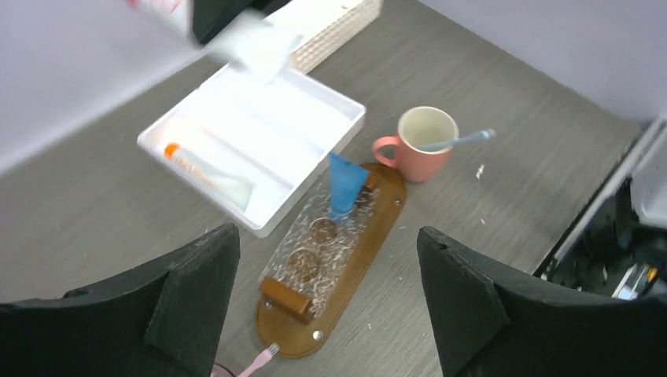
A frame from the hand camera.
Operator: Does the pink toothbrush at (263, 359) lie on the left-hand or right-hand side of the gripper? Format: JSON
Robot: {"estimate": "left"}
